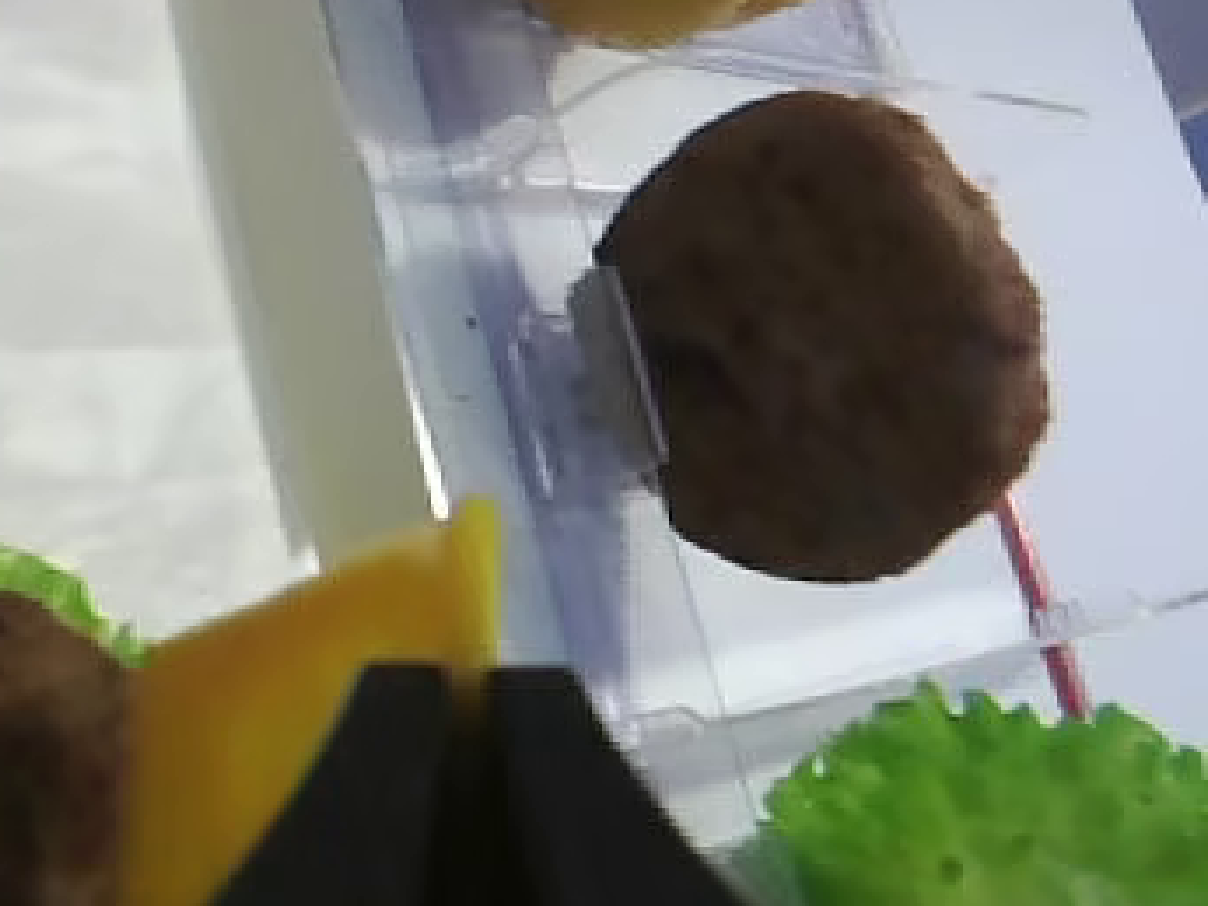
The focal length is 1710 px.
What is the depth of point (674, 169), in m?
0.325
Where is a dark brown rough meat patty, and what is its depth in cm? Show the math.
Location: (838, 316)
Edge pixels: (769, 103), (899, 568)
Size in pixels = √((899 − 769)² + (568 − 103)²) = 483 px
Actual size ≈ 8.7 cm
Distance from the camera = focal length × actual size ÷ size in pixels = 1710 × 8.7 ÷ 483 = 30.8 cm
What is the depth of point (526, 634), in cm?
32.2
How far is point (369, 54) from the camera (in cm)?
34.5
